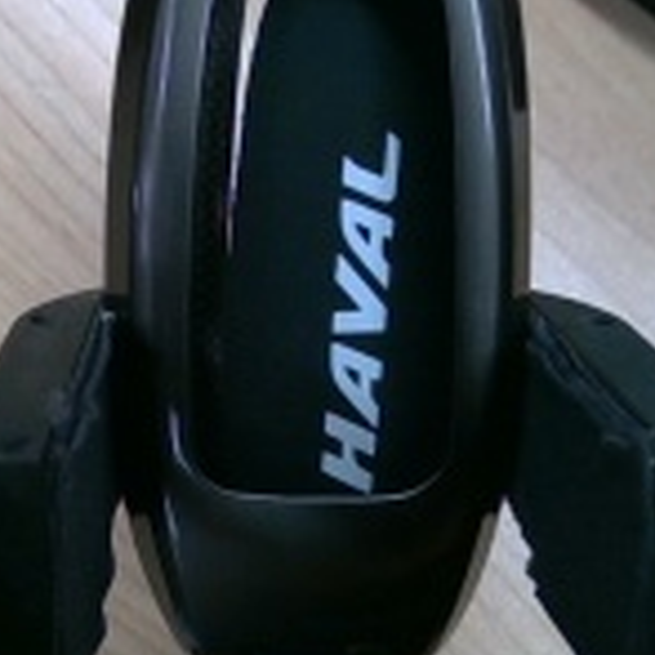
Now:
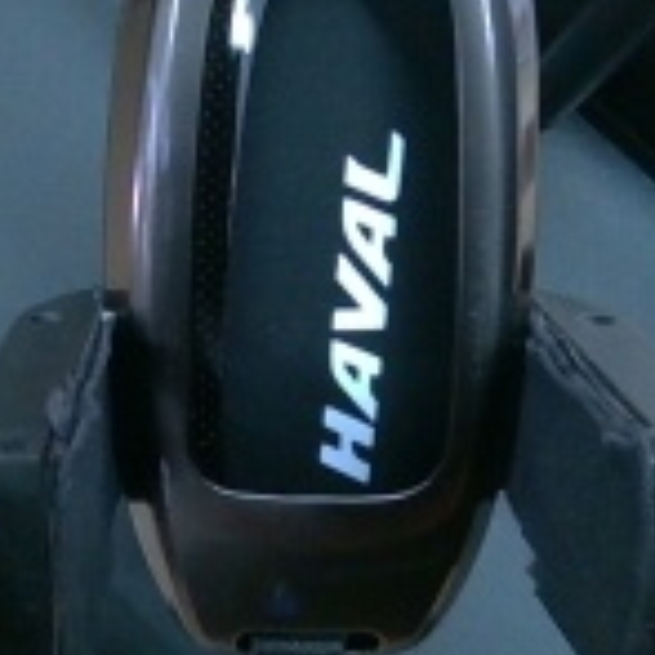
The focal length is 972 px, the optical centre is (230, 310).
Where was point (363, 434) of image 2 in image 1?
moved
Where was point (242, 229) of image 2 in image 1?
moved
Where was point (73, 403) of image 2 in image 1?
on the gripper
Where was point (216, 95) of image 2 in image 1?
moved
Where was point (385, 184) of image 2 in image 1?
moved
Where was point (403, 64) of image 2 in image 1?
moved
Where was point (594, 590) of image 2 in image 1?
on the gripper
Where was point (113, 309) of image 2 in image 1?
on the gripper
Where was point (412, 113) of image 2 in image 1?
moved
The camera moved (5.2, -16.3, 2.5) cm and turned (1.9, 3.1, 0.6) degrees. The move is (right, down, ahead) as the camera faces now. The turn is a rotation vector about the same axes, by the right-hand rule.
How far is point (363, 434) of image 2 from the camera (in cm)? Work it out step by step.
In image 1: it moved, so can't triangulate
Estimated depth ≈ 9.1 cm
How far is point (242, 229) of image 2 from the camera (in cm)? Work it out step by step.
In image 1: it moved, so can't triangulate
Estimated depth ≈ 8.9 cm
